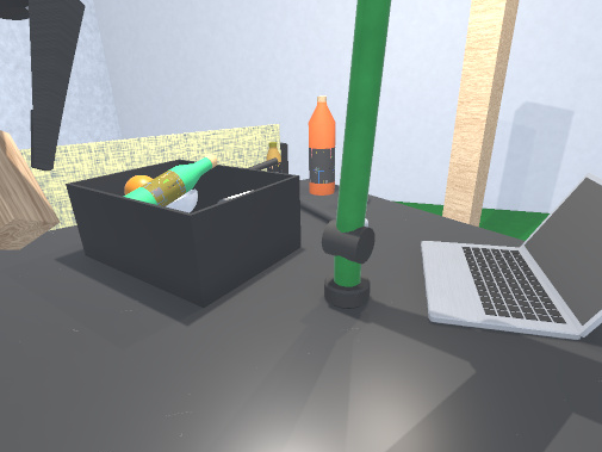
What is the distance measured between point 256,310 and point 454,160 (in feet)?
5.537

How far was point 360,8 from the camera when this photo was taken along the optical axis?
0.520m

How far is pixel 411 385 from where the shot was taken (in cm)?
46.1

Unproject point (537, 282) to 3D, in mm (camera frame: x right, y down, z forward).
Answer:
(424, 101, 669)

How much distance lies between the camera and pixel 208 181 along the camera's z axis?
0.965 metres

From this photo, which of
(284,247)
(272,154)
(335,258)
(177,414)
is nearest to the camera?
(177,414)

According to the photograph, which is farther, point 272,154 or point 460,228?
point 272,154

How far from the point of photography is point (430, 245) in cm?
83.1

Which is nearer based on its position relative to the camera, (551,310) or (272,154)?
(551,310)

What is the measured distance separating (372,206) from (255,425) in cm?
81.8

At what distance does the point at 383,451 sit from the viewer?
0.378 metres

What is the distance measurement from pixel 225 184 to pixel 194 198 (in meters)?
0.116

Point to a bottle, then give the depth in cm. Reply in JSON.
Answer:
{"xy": [322, 149], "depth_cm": 120.1}

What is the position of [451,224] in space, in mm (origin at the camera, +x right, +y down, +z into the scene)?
(393, -3, 976)

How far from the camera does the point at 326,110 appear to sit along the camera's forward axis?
3.873 feet

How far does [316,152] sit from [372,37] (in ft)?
2.267

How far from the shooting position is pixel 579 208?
691mm

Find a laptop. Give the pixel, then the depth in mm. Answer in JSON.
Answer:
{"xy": [554, 266], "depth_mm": 665}

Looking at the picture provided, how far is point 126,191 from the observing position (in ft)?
2.668
